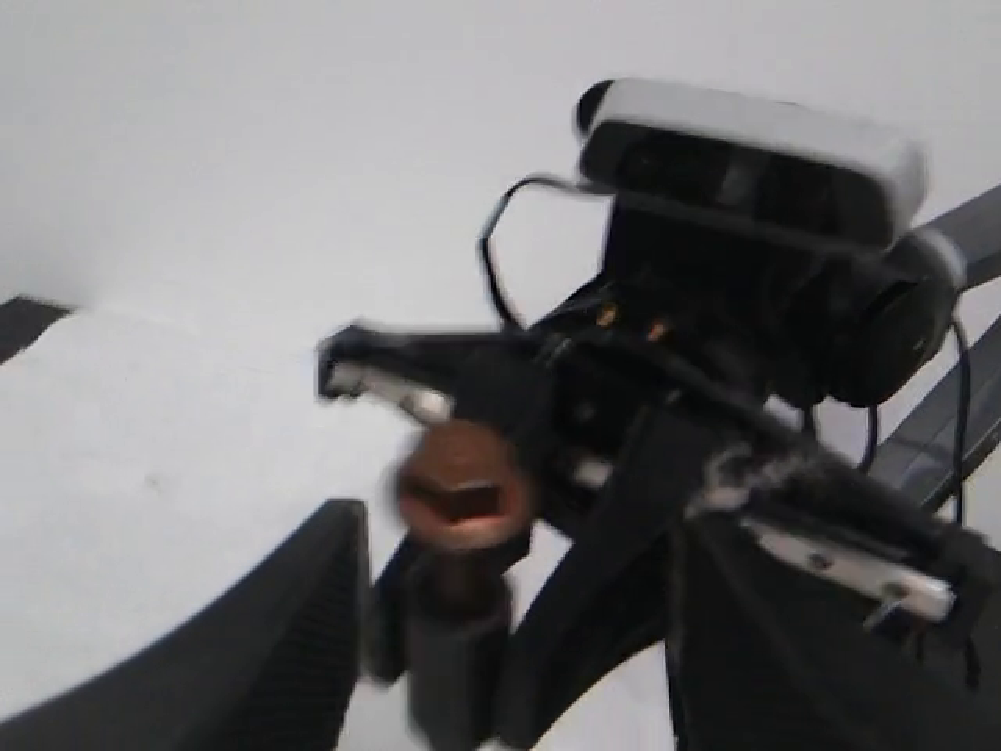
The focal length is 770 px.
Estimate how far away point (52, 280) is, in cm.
71.8
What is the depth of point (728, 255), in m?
0.194
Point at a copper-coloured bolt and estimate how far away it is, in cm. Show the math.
Location: (463, 496)
Edges: (439, 424), (480, 547)
Size in pixels = √((480 - 439)² + (547 - 424)²) = 130 px
Actual size ≈ 1.7 cm
Distance from the camera = focal length · actual size / size in pixels = 770 · 1.7 / 130 = 10.1 cm
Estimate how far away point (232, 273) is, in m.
0.684
